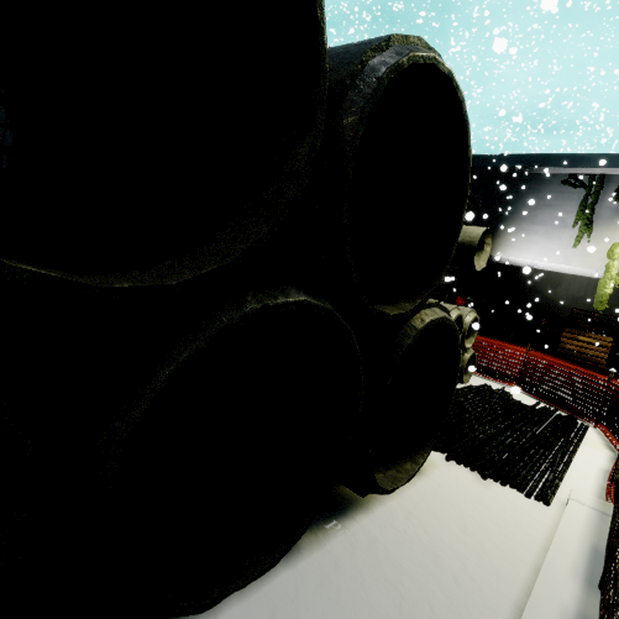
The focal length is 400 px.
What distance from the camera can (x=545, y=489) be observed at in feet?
14.6

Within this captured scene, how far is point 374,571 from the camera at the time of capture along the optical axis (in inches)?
110

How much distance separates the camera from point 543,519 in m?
4.01

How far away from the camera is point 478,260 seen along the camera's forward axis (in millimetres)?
10095

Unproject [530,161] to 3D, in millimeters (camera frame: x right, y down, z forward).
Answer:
(12469, -8309, 21939)

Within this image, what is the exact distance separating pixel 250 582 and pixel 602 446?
7.33 m

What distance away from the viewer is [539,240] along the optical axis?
22305 mm

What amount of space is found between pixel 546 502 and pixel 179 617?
13.1 feet

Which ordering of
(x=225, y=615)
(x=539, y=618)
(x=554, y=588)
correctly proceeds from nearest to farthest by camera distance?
1. (x=225, y=615)
2. (x=539, y=618)
3. (x=554, y=588)

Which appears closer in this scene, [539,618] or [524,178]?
[539,618]

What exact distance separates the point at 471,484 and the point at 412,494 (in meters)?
0.95

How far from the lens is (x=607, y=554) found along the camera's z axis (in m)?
2.89

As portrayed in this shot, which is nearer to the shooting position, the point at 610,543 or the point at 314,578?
the point at 314,578

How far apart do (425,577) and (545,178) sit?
25047mm

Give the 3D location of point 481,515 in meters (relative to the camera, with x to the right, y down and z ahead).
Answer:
(1.69, 2.02, 3.81)

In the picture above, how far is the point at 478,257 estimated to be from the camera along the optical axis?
10.1 meters

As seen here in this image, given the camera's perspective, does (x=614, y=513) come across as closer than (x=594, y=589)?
No

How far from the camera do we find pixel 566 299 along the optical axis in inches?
970

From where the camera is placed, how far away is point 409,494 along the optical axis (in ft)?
12.9

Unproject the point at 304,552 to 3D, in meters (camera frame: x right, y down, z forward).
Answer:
(-0.03, 1.76, 2.84)

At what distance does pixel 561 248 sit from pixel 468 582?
23312 millimetres

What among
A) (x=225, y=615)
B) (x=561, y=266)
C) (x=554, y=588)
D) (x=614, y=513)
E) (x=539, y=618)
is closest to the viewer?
(x=225, y=615)

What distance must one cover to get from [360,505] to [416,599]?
3.34 feet
